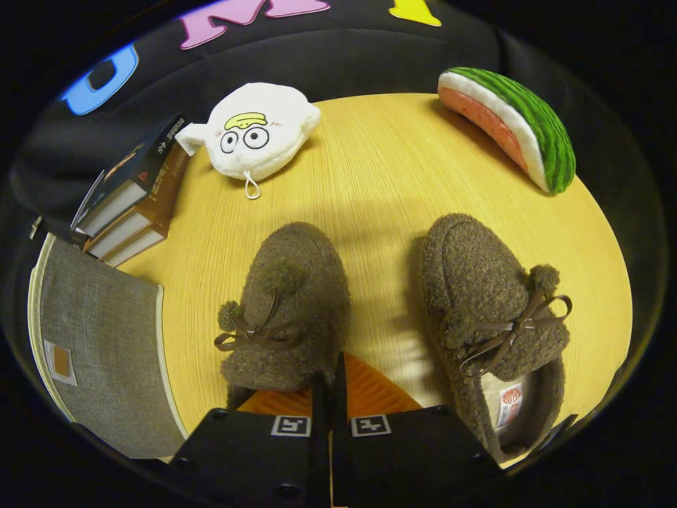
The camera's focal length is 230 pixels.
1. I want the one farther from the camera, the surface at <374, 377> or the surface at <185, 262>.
the surface at <185, 262>
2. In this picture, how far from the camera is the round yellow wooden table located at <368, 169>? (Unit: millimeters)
266 millimeters
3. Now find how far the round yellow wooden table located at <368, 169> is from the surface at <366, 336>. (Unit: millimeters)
215 millimeters
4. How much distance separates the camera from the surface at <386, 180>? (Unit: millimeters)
252 millimeters
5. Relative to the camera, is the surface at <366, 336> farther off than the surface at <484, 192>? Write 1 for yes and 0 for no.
0
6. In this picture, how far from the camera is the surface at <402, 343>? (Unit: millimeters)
166 millimeters
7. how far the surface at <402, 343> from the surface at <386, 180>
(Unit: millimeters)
198 millimeters
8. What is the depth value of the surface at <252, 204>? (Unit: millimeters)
268 millimeters
